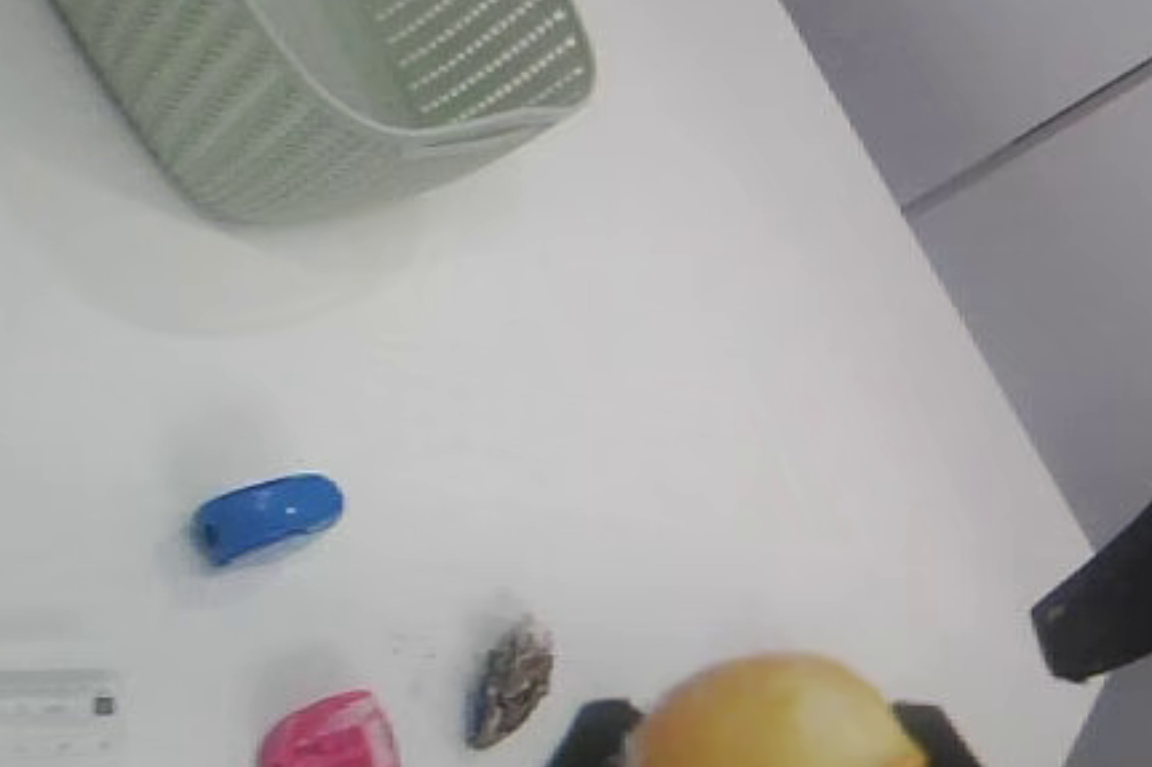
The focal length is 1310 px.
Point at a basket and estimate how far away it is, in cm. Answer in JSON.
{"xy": [284, 100], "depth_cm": 39.8}
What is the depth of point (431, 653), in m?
0.457
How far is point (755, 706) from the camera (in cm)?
9.4
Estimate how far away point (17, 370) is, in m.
0.389
